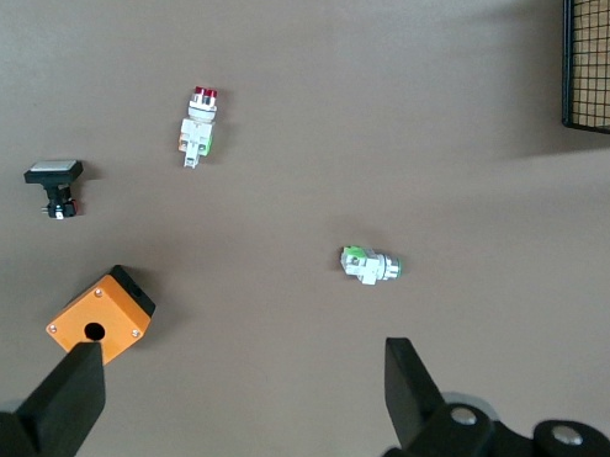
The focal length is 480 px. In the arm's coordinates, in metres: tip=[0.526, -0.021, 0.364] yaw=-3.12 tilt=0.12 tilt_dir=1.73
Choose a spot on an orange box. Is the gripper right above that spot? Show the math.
Orange box: at (110, 313)
Where the gripper would land: (262, 157)
Gap right in the image ≈ -0.159 m
Gap up in the image ≈ -0.146 m
Image right, in the arm's axes = (cos(yaw), sin(yaw)) = (cos(-3.12), sin(-3.12)) = (-1.000, -0.022)
Image up, in the arm's axes = (-sin(yaw), cos(yaw)) = (0.022, -1.000)
Move = gap right · image right + gap up · image up = -0.159 · (-1.000, -0.022) + (-0.146) · (0.022, -1.000) = (0.156, 0.149) m
Target = tip + move = (0.526, -0.021) + (0.156, 0.149) = (0.682, 0.128) m
Length of the move = √(0.156² + 0.149²) = 0.216 m
Lined up (within 0.02 m)? 0.216 ≥ 0.02, so no
